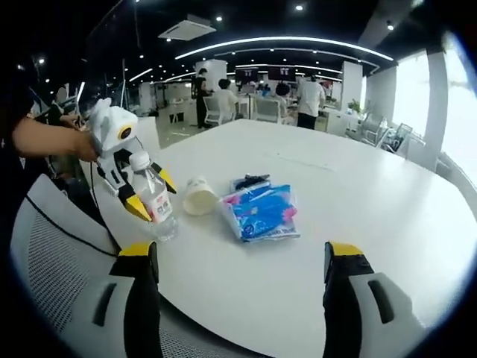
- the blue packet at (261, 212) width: 0.142 meters
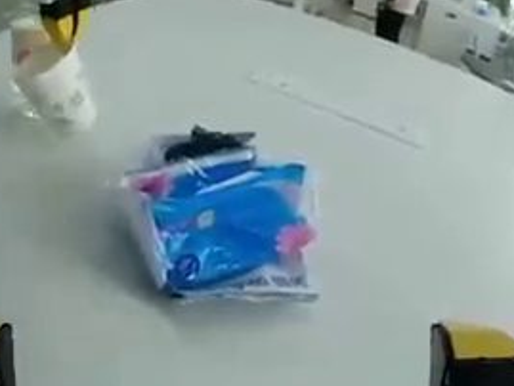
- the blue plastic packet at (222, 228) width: 0.141 meters
